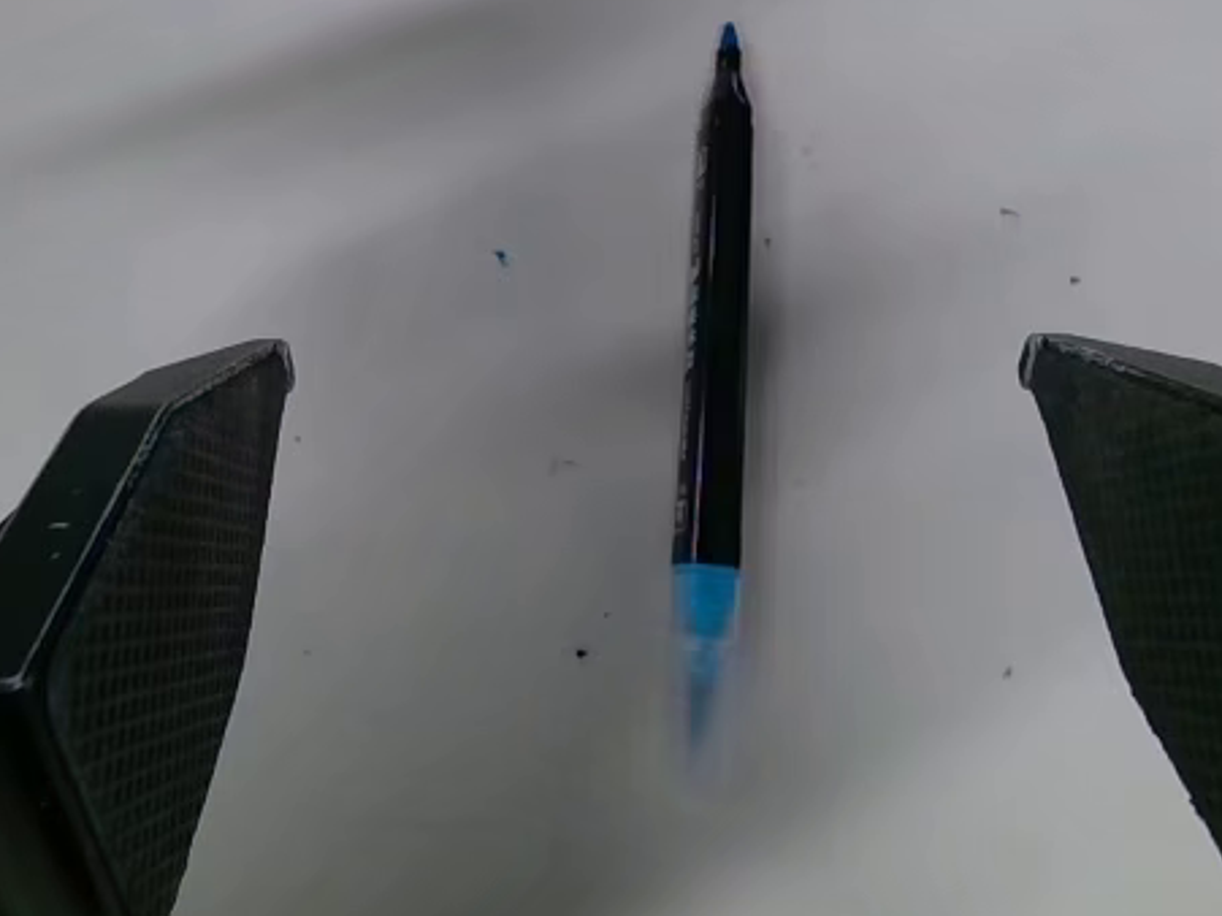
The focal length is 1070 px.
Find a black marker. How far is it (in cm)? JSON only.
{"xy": [713, 418], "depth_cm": 17.5}
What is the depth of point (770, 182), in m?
0.21
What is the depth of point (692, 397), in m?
0.18
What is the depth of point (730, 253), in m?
0.19
